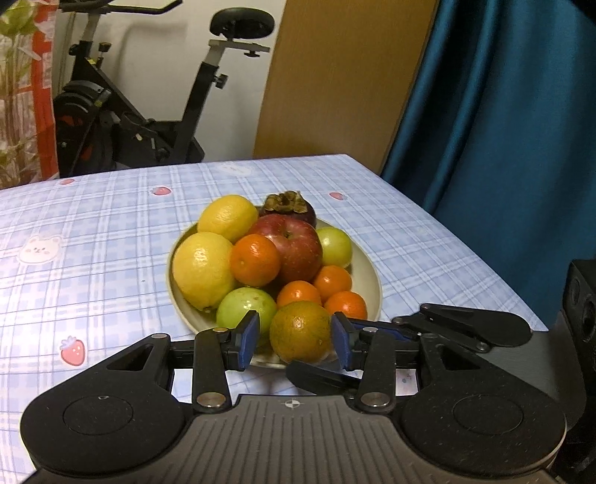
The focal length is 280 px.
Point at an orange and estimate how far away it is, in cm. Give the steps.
Pixel: (255, 259)
Opposite edges: (242, 237), (266, 284)
Size in the image = √((266 − 242)² + (284 − 237)²) = 53 px
Actual size ≈ 3.8 cm
Distance from the camera = focal length × actual size / size in the image = 280 × 3.8 / 53 = 20.1 cm
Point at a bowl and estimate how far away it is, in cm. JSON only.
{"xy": [365, 279], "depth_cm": 27.5}
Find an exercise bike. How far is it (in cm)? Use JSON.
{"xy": [102, 133], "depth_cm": 84.7}
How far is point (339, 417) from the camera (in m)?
0.054
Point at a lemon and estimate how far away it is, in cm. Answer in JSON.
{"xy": [201, 273], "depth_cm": 19.5}
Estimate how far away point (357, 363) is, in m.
0.101
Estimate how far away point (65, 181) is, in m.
0.324
